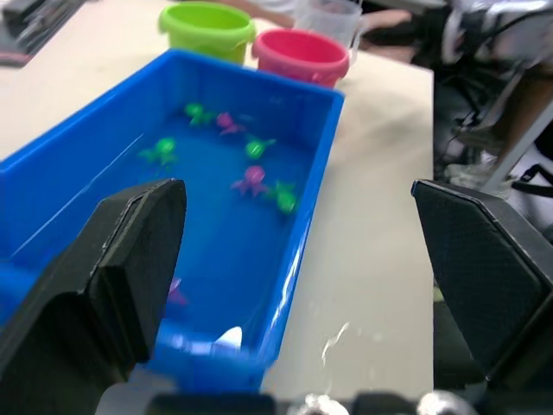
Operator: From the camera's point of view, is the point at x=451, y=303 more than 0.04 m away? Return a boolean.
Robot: True
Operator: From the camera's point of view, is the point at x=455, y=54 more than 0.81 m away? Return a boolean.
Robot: False
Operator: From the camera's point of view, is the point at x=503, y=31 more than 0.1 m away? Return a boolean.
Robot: True
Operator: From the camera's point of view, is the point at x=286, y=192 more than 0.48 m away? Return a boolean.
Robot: False
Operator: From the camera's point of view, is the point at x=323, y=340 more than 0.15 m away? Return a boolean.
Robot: True
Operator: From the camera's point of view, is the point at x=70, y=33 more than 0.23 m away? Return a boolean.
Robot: True
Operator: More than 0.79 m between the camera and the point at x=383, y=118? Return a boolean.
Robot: False
